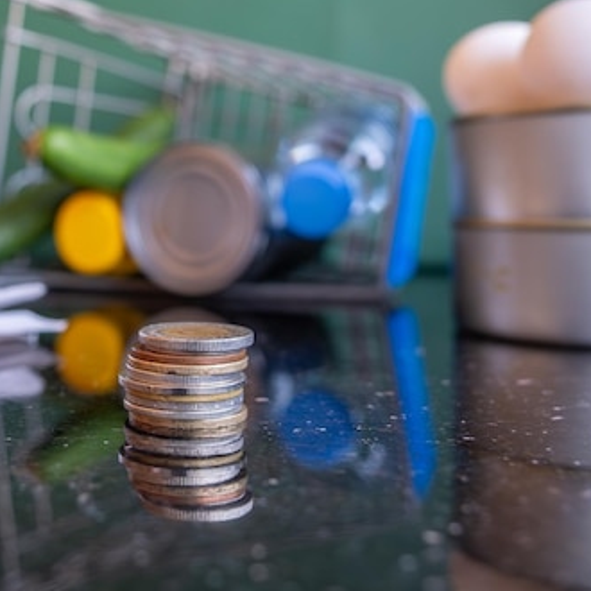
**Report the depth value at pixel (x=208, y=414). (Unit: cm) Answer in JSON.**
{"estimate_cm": 31.7}

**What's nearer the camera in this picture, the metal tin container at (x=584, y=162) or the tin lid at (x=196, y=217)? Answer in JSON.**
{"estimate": "metal tin container"}

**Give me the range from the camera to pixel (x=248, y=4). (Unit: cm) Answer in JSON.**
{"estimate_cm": 68.7}

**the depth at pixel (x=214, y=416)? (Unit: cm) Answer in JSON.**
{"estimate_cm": 31.7}

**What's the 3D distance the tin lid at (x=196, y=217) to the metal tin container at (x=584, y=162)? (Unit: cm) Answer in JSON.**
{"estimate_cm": 17.5}

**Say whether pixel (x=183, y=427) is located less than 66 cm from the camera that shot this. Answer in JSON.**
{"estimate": true}

